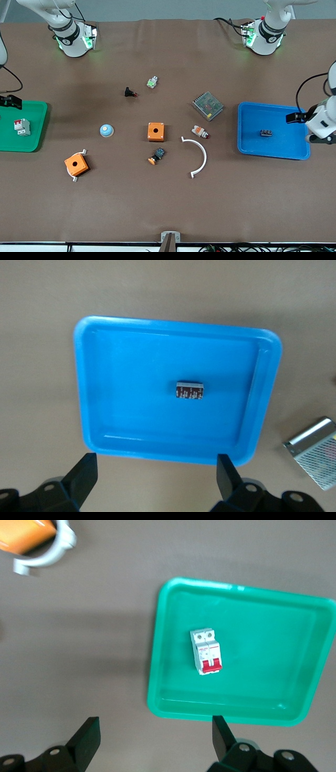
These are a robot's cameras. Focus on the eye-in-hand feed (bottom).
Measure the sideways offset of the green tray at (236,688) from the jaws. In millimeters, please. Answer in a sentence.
To line the gripper up with the green tray at (236,688), it needs to move 151 mm right.
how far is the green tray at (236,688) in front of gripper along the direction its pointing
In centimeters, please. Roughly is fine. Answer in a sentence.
Counting only the direction the gripper points, the green tray at (236,688) is ahead of the jaw tips by 25 cm.
